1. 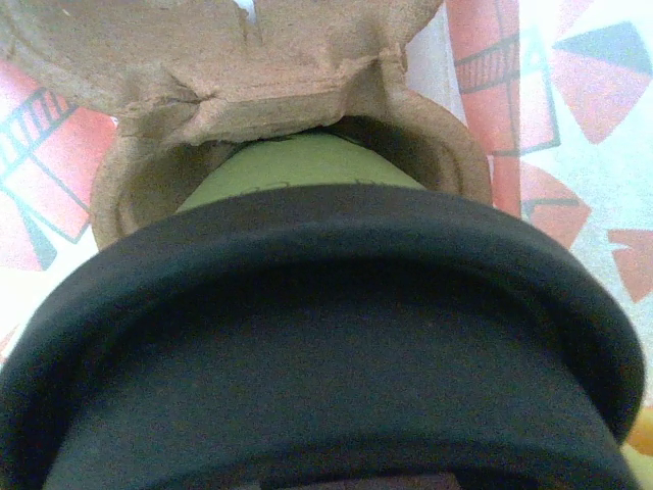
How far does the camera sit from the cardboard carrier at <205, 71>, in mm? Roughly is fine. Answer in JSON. {"value_mm": 115}
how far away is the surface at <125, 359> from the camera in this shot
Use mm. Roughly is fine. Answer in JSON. {"value_mm": 61}
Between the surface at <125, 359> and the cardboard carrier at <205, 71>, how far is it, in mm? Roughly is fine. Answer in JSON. {"value_mm": 87}
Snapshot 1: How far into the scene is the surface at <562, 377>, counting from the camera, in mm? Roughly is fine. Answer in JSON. {"value_mm": 60}
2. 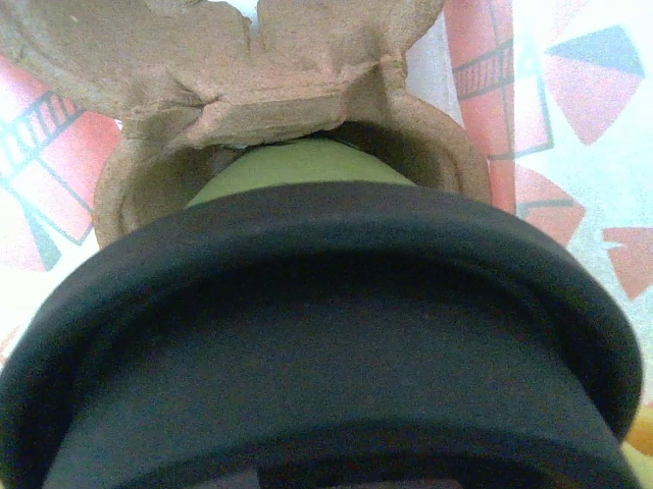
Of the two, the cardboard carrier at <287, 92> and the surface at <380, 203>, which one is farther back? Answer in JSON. {"value": "cardboard carrier at <287, 92>"}
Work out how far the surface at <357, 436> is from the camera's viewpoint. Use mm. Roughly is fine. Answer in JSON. {"value_mm": 45}
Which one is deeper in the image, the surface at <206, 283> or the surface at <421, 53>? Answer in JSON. {"value": "surface at <421, 53>"}
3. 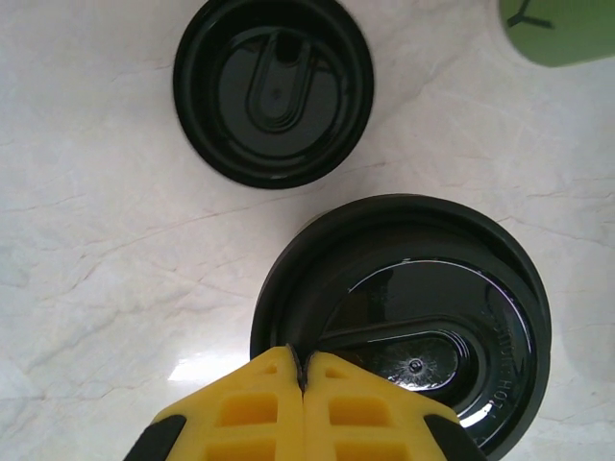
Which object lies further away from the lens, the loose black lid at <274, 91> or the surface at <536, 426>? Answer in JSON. {"value": "surface at <536, 426>"}
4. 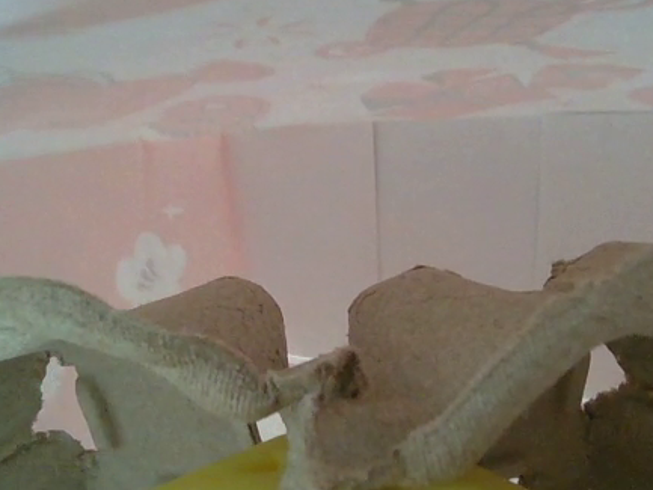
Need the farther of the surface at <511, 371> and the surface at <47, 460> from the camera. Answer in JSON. {"value": "surface at <47, 460>"}
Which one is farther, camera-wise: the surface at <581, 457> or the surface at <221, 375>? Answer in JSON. {"value": "surface at <581, 457>"}
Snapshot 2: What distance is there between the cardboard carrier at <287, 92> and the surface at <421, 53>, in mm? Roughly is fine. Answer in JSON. {"value_mm": 48}
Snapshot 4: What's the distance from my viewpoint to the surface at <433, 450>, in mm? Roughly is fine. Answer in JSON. {"value_mm": 64}
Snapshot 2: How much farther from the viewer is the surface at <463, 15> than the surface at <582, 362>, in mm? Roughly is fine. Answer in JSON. {"value_mm": 44}
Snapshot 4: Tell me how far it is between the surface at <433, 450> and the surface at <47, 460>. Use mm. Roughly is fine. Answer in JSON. {"value_mm": 89}
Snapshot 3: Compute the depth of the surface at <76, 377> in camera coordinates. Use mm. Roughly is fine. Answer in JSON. {"value_mm": 216}
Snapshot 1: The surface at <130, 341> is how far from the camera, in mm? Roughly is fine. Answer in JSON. {"value_mm": 63}
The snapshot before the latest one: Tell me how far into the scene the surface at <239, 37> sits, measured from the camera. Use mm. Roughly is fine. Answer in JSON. {"value_mm": 175}
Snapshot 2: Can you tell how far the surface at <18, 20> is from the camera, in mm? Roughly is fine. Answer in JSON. {"value_mm": 114}
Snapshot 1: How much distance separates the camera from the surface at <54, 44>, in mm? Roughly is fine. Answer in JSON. {"value_mm": 116}
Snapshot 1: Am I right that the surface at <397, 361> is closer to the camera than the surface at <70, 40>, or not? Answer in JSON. {"value": true}
